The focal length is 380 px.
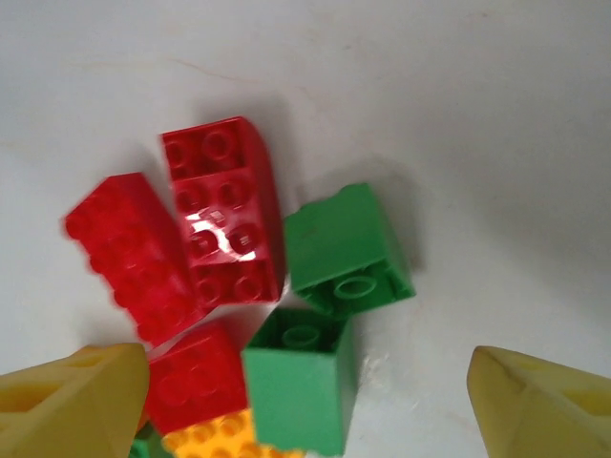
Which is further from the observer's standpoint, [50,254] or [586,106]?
[50,254]

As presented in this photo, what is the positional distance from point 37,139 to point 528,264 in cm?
20.2

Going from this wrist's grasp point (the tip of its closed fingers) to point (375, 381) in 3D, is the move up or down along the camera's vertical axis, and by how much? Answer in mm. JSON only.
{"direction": "down", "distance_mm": 26}

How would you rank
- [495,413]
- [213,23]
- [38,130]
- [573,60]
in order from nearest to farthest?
[495,413] < [573,60] < [213,23] < [38,130]

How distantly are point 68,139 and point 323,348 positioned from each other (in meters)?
0.137

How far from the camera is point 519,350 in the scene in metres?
0.130

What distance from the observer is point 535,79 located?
4.33 inches

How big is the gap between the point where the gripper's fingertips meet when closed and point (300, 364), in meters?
0.026

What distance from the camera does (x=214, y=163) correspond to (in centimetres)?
12.4

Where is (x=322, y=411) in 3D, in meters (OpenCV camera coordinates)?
(0.006, 0.059, 0.120)

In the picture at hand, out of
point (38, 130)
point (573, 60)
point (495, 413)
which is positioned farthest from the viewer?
point (38, 130)

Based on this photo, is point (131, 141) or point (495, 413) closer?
point (495, 413)

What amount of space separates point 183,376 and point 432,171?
120 millimetres

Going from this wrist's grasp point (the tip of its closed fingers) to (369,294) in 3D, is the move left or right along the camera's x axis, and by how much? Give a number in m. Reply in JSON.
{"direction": "right", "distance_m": 0.021}

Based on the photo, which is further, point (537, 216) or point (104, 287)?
point (104, 287)

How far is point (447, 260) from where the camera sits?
129 mm

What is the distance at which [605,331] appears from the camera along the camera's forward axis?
0.121 metres

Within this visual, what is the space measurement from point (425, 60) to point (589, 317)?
0.099 metres

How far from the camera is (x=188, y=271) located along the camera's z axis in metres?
0.144

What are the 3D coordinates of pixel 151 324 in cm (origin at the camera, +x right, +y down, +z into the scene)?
(-5.9, 3.7, 14.6)

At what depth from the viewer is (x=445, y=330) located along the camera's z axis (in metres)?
0.135

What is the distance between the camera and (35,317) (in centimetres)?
19.1

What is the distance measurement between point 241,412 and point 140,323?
55 millimetres

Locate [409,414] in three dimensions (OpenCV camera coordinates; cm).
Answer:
(4.2, 7.3, 14.7)

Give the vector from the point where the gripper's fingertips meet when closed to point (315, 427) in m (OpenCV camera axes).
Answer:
(0.003, 0.032, 0.029)

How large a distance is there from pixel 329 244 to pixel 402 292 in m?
0.032

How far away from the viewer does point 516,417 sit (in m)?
0.075
